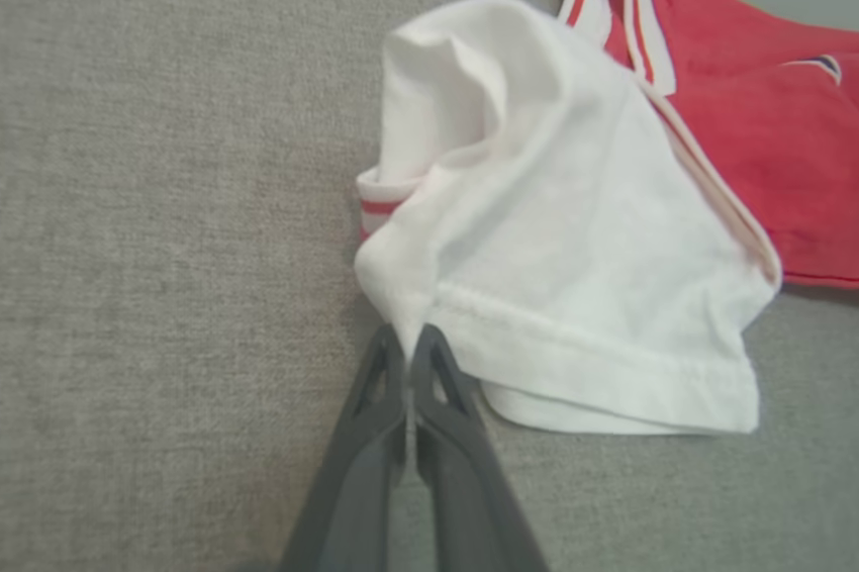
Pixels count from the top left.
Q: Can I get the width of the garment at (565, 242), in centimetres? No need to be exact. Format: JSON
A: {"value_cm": 9}
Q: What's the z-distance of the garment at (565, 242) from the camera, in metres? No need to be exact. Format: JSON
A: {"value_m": 0.11}
